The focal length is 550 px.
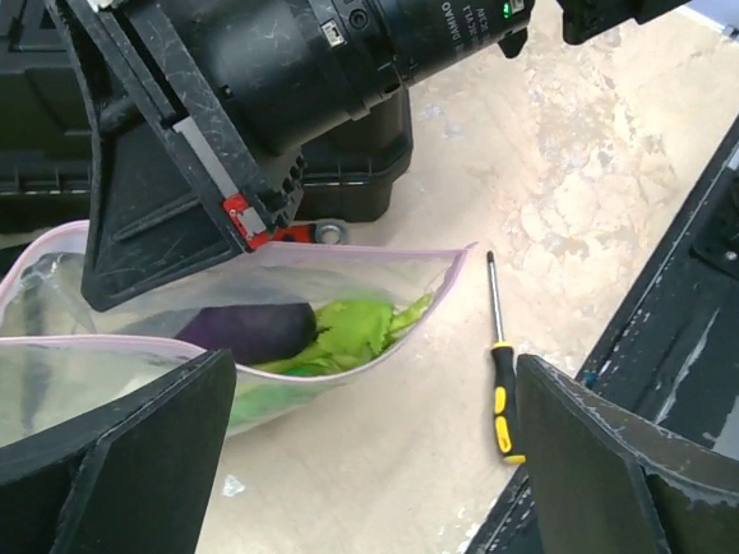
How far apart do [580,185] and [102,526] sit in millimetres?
576

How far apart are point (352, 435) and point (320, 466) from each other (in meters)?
0.036

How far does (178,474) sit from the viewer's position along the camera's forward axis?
11.2 centimetres

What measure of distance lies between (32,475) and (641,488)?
7.8 centimetres

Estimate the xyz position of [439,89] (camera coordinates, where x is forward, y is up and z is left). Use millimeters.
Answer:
(627, 215, -81)

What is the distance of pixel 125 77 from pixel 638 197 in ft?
1.760

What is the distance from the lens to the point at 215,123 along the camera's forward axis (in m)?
0.175

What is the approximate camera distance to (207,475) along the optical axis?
0.129 metres

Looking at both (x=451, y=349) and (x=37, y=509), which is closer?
(x=37, y=509)

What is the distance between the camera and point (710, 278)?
0.523 metres

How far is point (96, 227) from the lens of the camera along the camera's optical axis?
215 mm

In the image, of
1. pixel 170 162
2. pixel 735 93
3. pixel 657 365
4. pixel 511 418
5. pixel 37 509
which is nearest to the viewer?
pixel 37 509

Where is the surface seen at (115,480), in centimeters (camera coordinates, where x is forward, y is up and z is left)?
(8.8, -3.2, 4.0)

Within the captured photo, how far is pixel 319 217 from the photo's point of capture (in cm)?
54.4

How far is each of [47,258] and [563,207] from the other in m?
0.478

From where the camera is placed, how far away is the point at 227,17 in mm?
176

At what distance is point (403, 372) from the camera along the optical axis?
496 millimetres

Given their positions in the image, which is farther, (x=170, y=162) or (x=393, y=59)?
(x=170, y=162)

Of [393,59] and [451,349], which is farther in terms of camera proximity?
[451,349]

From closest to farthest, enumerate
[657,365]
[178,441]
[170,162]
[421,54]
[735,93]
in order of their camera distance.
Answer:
[178,441] < [421,54] < [170,162] < [657,365] < [735,93]

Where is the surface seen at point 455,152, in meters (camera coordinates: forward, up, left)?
(0.593, 0.135, -0.093)

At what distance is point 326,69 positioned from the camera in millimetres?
178

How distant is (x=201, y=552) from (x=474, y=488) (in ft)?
0.734
